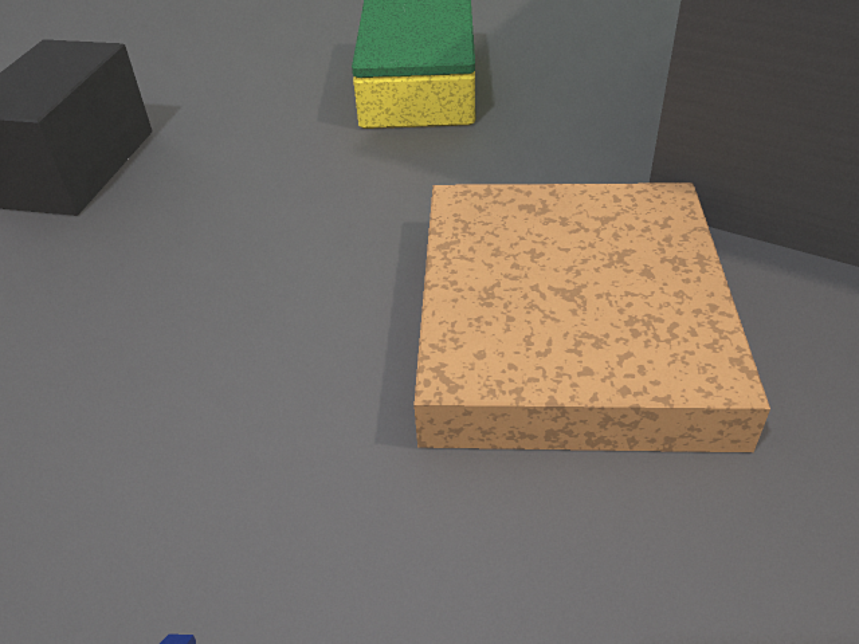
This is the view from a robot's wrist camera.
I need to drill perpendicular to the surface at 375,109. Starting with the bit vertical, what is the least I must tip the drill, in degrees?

90°

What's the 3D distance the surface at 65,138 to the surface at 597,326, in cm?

23 centimeters

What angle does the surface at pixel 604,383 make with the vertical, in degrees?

90°

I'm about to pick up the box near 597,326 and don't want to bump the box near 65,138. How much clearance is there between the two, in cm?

15 centimeters

